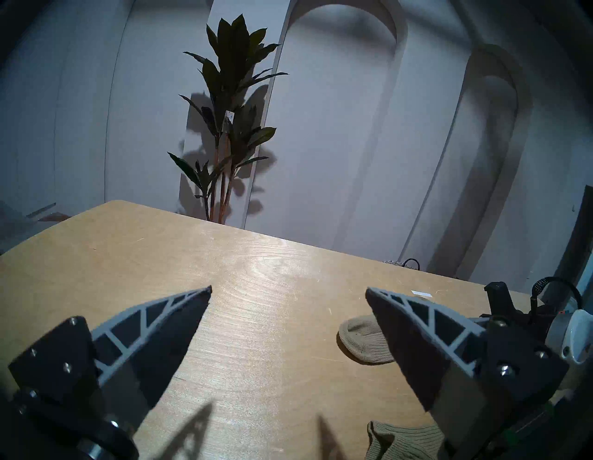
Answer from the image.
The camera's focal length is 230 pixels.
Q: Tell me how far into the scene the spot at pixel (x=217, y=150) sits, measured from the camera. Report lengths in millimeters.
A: Along the camera's viewing axis, the spot at pixel (x=217, y=150) is 1394 millimeters out.
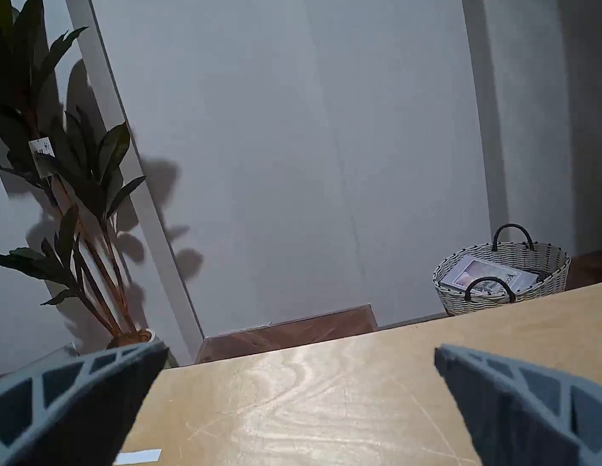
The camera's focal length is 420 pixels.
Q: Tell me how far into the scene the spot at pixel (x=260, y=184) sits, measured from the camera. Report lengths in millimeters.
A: Along the camera's viewing axis, the spot at pixel (x=260, y=184) is 1680 millimeters out.
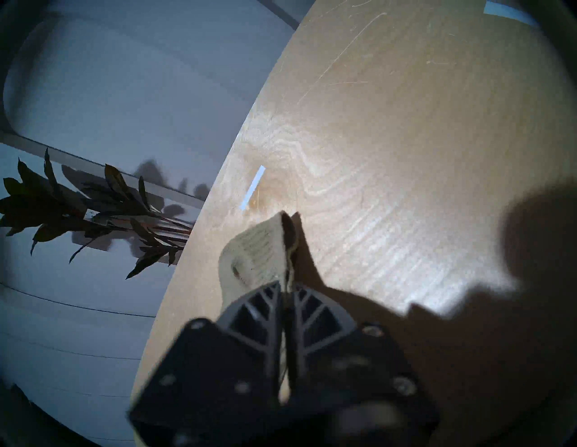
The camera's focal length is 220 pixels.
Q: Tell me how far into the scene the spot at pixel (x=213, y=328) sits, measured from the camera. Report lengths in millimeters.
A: Along the camera's viewing axis, the spot at pixel (x=213, y=328) is 69 millimeters out.
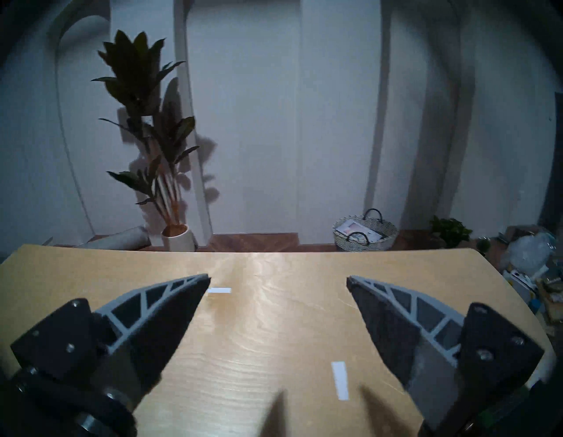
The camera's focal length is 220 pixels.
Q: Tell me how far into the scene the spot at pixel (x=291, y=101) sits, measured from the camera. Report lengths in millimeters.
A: Along the camera's viewing axis, the spot at pixel (x=291, y=101) is 1486 millimeters out.
